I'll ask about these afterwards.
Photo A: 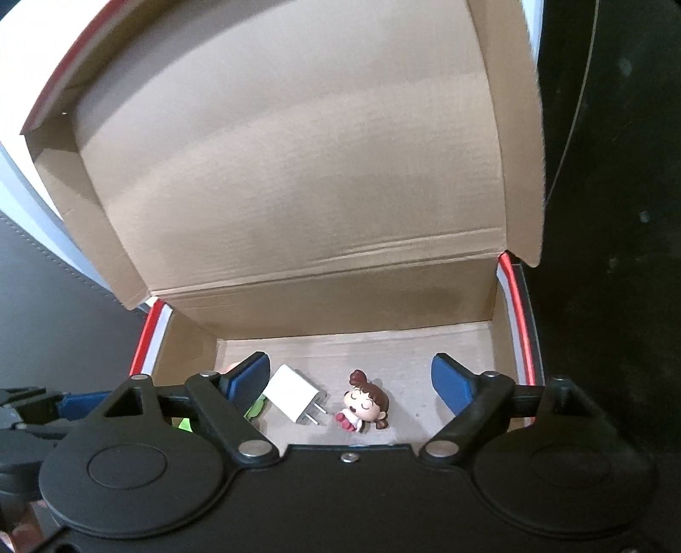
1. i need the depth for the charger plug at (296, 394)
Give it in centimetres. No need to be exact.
26 cm
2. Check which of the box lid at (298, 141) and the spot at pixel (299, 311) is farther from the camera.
the spot at pixel (299, 311)
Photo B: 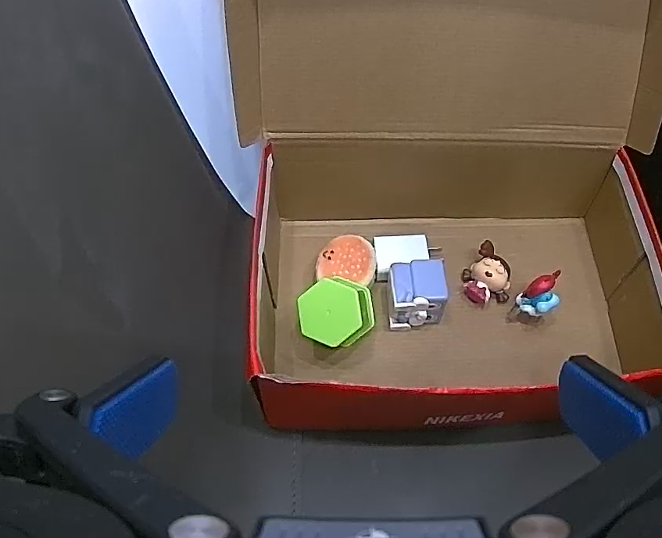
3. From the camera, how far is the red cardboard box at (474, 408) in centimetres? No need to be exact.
37 cm
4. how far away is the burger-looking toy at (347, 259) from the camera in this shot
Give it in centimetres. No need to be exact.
48 cm
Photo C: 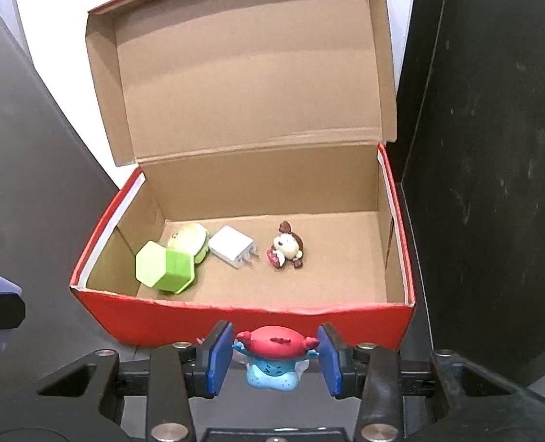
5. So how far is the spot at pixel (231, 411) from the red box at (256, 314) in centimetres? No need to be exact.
11 cm
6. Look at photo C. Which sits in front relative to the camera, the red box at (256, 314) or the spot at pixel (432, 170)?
the red box at (256, 314)
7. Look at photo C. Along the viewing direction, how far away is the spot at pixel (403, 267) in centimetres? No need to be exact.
27 cm
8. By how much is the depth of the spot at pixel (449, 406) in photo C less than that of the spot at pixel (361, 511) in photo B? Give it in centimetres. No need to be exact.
33 cm
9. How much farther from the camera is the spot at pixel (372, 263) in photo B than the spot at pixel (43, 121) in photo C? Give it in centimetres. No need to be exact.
13 cm
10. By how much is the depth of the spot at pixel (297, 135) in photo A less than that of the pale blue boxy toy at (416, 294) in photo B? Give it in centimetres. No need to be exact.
30 cm
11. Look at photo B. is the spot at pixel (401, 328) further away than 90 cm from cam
no
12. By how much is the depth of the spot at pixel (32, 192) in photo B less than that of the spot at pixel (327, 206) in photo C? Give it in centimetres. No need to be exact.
21 cm
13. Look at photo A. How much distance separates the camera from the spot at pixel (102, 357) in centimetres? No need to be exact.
24 cm
